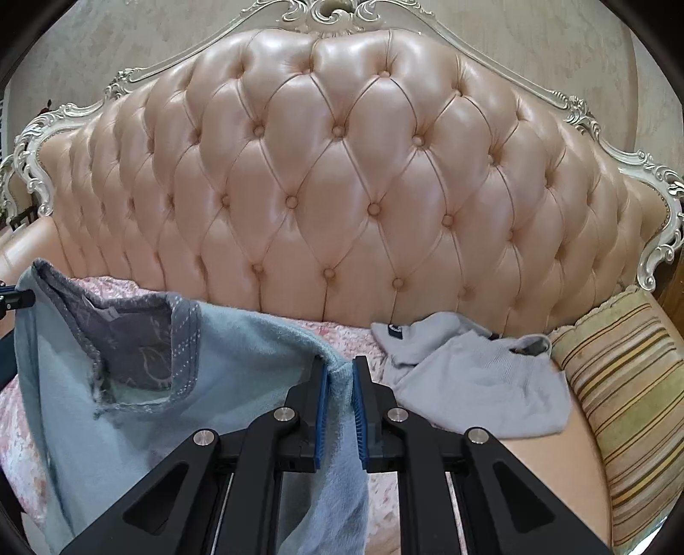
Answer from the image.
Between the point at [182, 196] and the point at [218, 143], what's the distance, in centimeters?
13.0 centimeters

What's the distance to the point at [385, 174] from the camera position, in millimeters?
393 millimeters

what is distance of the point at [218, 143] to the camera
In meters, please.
0.386 meters

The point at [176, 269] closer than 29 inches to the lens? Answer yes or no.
Yes

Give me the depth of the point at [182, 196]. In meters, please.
0.432 meters

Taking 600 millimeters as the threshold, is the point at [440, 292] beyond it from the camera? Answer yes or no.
No

